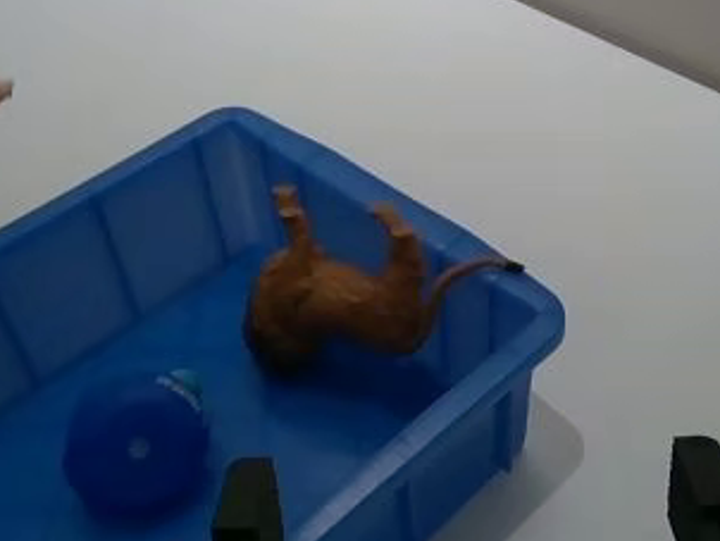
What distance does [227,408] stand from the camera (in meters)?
0.365

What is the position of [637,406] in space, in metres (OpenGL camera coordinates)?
(0.106, -0.052, -0.352)

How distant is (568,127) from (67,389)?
265 millimetres

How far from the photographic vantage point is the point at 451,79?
0.505 meters

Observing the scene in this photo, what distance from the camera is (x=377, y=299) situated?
331 mm

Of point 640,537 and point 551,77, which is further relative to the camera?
point 551,77

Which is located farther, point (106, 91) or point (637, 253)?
point (106, 91)

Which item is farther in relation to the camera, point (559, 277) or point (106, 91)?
point (106, 91)

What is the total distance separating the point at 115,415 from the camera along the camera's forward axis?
320mm

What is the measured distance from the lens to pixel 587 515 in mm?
322

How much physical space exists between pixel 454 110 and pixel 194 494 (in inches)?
9.63

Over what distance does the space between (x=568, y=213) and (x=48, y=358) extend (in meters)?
0.231

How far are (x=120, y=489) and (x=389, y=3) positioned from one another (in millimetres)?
347

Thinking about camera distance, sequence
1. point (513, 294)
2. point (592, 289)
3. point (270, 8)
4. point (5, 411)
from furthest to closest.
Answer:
point (270, 8) > point (592, 289) > point (5, 411) > point (513, 294)

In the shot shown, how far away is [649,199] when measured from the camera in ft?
1.404

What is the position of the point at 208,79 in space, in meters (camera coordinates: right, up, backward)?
(-0.083, 0.106, -0.528)

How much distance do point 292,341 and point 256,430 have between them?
0.036 metres

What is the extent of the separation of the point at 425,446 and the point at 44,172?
0.294m

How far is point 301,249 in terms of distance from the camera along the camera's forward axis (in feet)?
1.121

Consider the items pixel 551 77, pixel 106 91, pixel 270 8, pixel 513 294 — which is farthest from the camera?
pixel 270 8

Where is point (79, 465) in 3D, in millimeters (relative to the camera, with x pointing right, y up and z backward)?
(-92, -64, -321)

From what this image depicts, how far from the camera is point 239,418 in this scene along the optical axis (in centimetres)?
36.2

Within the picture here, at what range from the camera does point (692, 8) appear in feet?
1.593
